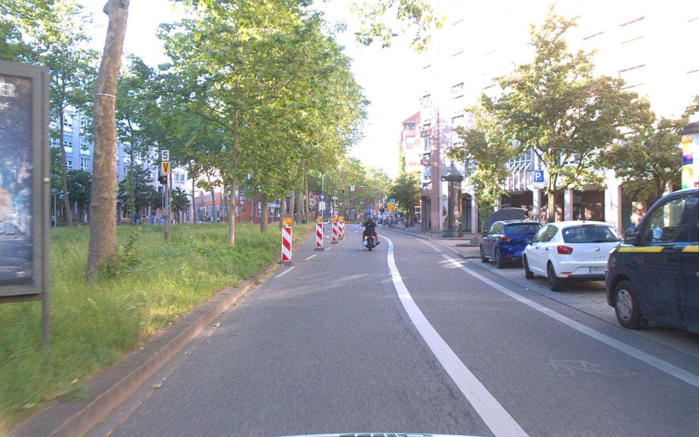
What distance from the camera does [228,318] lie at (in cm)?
878

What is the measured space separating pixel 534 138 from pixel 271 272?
13.0 metres

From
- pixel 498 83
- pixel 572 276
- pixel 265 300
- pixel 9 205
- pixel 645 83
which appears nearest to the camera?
pixel 9 205

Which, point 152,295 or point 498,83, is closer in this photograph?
point 152,295

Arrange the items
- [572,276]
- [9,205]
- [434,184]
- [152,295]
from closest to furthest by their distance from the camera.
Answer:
[9,205]
[152,295]
[572,276]
[434,184]

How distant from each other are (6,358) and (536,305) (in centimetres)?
836

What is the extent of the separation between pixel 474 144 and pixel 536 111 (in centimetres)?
1095

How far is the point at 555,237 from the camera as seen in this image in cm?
1303

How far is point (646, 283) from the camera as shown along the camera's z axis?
8105 millimetres

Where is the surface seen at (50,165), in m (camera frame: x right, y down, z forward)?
(-2.69, -0.42, 5.19)

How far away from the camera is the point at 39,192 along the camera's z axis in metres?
5.09

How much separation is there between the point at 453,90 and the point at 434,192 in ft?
30.3

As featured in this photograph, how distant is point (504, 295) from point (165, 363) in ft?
25.5

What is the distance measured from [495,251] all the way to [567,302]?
7.67m

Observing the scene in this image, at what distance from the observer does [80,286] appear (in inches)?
301

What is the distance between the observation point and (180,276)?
10.5 meters

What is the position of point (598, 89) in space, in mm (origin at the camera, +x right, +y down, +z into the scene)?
(9538, -4692, 23013)

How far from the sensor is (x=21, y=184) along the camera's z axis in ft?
16.4

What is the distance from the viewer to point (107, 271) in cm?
872

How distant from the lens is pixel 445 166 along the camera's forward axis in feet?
179

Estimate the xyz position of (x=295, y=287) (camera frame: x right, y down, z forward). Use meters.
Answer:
(-1.30, 1.49, 12.79)

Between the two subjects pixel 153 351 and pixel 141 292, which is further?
pixel 141 292

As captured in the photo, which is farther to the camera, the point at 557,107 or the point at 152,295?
the point at 557,107
